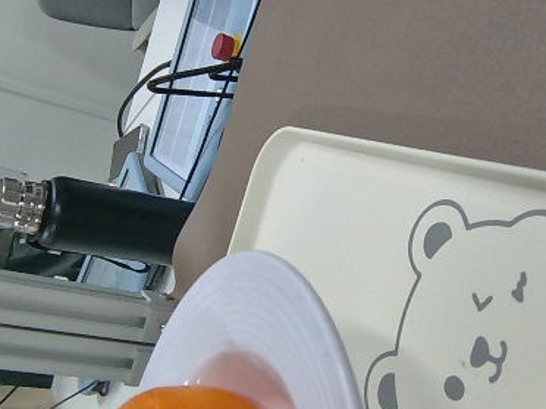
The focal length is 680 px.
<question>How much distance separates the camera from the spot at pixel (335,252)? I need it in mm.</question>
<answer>348 millimeters</answer>
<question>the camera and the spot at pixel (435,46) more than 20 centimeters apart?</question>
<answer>Yes</answer>
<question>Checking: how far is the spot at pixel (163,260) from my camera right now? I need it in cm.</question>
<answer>67.4 centimeters</answer>
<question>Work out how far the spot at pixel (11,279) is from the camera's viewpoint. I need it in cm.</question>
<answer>44.5 centimeters</answer>
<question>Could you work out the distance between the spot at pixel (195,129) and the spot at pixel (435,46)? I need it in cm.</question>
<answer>46.0 centimeters</answer>
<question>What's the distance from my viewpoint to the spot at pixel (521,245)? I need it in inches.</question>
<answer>9.6 inches</answer>
